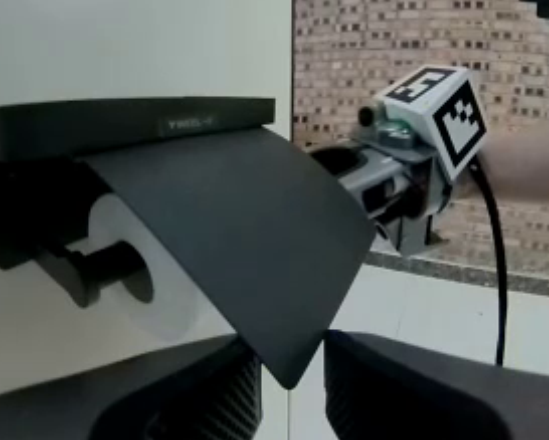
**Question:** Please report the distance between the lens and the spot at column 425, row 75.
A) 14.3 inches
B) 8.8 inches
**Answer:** B

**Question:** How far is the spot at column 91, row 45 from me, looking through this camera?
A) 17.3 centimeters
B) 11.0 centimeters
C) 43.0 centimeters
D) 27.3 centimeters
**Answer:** A

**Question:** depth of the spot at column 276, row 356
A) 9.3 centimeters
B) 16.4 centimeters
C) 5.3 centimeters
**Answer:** A

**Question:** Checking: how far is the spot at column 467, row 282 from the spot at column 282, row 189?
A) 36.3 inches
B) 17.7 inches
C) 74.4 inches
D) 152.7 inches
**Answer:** C

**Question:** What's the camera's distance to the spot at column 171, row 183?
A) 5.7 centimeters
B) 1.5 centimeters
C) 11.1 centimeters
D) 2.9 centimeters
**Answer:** C

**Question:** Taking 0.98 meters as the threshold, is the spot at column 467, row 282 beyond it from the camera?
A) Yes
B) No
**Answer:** A

